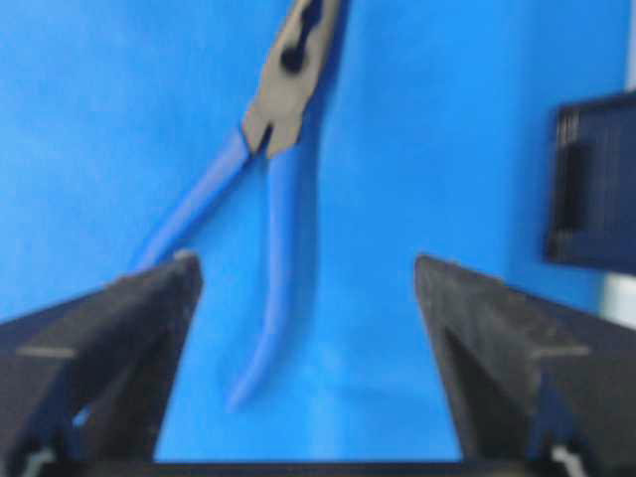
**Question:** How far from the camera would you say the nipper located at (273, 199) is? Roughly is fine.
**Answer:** The depth is 21 cm.

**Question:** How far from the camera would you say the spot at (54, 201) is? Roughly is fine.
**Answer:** The depth is 22 cm.

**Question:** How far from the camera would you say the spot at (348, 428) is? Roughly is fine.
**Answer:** The depth is 22 cm.

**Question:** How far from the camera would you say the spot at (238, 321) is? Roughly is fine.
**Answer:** The depth is 22 cm.

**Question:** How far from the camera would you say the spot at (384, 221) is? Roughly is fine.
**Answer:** The depth is 22 cm.

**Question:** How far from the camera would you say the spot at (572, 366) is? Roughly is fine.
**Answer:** The depth is 8 cm.

